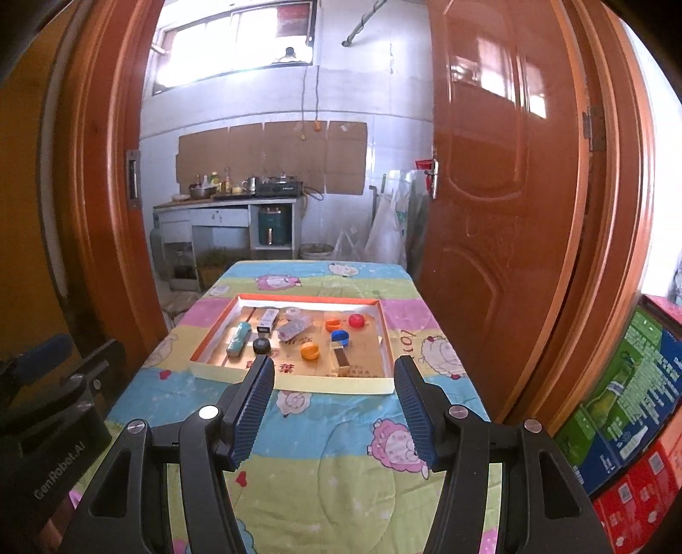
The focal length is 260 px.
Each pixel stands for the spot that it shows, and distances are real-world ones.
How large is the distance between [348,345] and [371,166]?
204.1 centimetres

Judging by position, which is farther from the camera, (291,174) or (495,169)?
(291,174)

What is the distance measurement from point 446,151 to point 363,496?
3.750ft

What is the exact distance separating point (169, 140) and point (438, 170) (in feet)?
8.18

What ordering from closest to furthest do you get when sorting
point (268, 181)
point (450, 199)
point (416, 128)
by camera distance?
1. point (450, 199)
2. point (268, 181)
3. point (416, 128)

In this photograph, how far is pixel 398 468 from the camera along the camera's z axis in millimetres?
238

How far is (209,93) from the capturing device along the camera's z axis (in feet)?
5.70

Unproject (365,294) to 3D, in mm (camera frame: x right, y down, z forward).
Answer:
(70, 7, 630)

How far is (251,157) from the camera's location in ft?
6.67

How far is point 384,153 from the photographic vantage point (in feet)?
6.68

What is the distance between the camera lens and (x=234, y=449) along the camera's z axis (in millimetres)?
65

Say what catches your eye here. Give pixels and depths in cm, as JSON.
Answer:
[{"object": "black cap", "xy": [261, 344], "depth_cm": 41.3}, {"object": "brown block", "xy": [341, 357], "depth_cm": 38.7}, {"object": "cartoon sheep quilt", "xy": [324, 431], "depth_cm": 28.7}, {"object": "open door", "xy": [499, 183], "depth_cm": 60.0}, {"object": "shallow cardboard tray", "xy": [386, 341], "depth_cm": 42.3}, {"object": "teal tube", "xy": [239, 338], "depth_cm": 42.5}]

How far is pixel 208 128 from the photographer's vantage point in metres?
1.90

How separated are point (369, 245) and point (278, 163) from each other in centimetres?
113.0

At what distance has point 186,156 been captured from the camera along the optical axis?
1.99 m

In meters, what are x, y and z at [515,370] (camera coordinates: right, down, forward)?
(0.465, 0.206, 0.548)

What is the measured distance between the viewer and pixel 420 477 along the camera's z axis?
0.22 meters

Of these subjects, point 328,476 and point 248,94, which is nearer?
point 328,476
